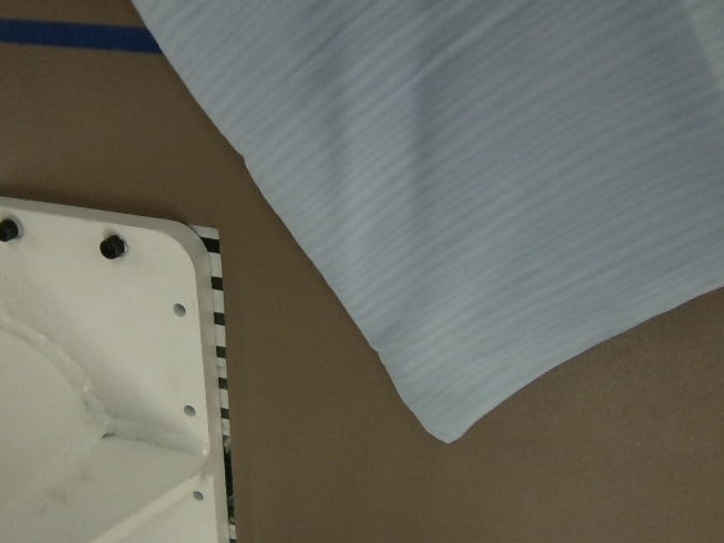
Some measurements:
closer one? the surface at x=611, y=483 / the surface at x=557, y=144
The surface at x=557, y=144.
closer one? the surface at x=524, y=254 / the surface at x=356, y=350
The surface at x=524, y=254.
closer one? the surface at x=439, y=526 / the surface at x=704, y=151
The surface at x=704, y=151.
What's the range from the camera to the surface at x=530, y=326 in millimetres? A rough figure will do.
Approximately 232 mm.
